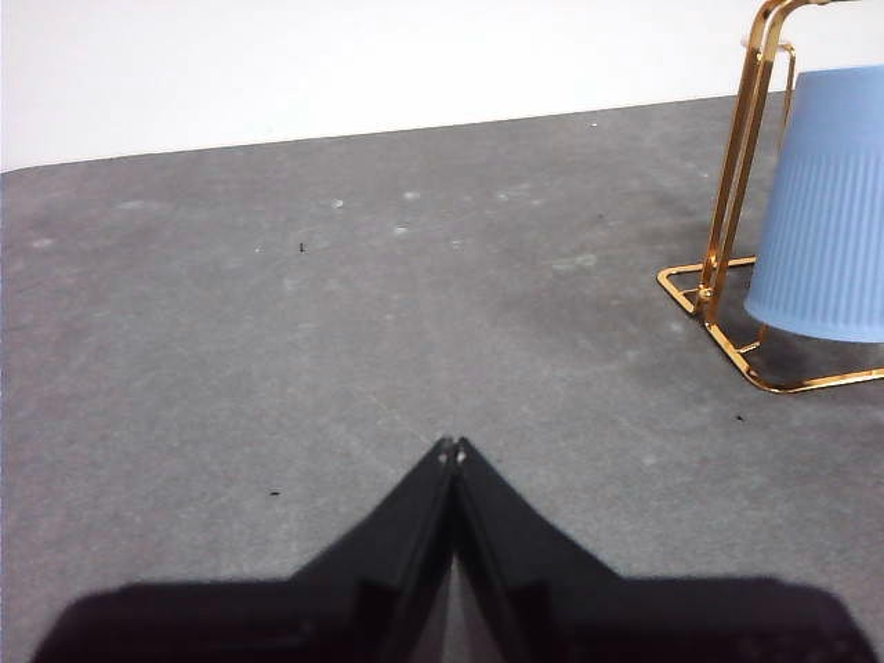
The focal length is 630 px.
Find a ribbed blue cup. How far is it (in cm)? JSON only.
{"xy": [818, 279], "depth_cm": 26.6}
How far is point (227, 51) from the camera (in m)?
0.63
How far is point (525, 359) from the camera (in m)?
0.35
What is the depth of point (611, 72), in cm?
71.2
